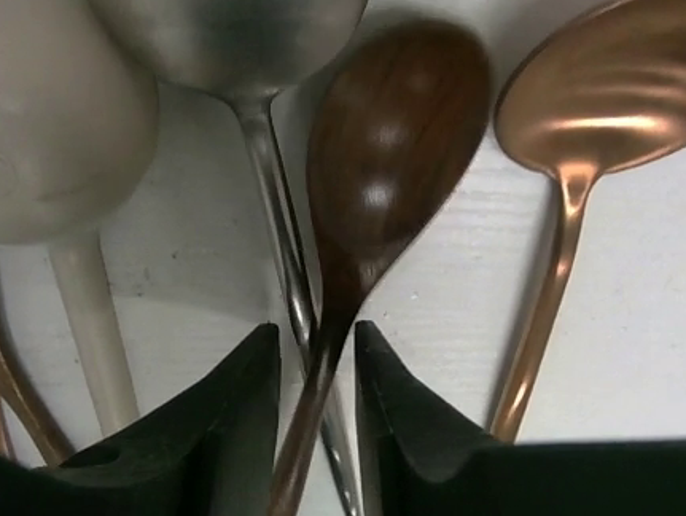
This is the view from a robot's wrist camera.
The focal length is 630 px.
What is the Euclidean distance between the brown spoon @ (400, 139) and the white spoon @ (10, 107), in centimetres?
6.2 centimetres.
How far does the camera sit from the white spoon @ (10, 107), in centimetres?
9.4 centimetres.
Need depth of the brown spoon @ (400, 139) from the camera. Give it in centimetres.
11.0 centimetres.
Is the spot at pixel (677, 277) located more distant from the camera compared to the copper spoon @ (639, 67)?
Yes.
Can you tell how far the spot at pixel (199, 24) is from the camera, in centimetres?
9.1 centimetres.
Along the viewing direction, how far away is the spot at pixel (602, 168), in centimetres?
12.9 centimetres.
